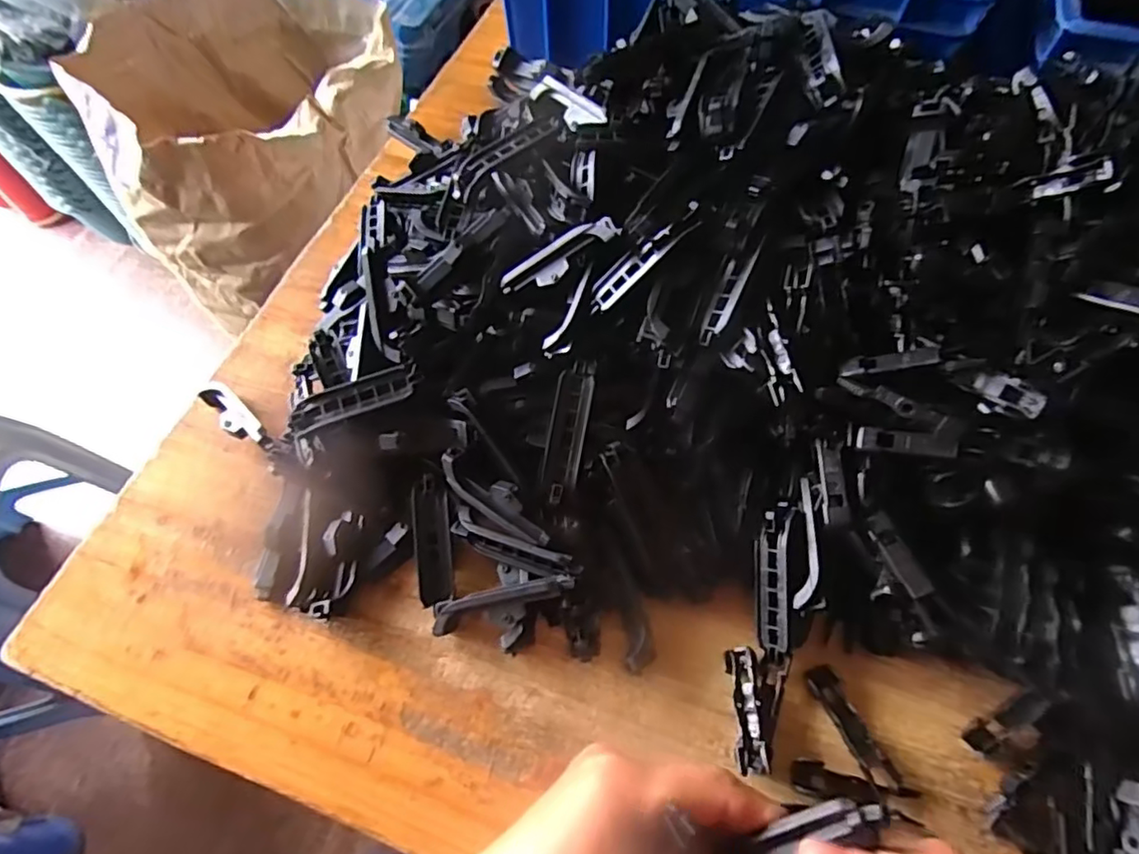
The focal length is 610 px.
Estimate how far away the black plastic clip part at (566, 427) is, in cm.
31.1
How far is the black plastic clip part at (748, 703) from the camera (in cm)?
28.6
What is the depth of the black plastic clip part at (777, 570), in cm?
29.9
